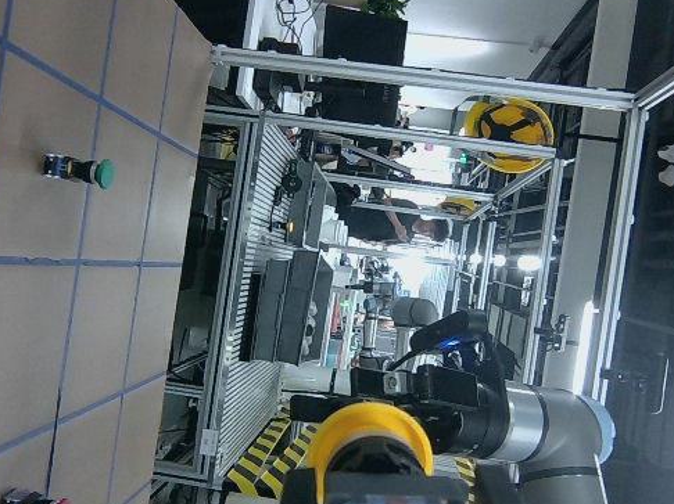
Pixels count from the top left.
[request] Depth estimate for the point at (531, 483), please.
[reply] 1.9 feet
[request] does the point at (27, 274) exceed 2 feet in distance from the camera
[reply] Yes
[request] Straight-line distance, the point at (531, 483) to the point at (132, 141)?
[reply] 3.8 feet
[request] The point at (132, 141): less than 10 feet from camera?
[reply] Yes
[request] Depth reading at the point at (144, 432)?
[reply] 5.9 feet
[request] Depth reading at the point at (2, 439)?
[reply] 3.4 feet
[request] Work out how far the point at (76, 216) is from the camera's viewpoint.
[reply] 4.0 feet
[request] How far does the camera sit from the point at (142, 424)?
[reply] 5.9 feet
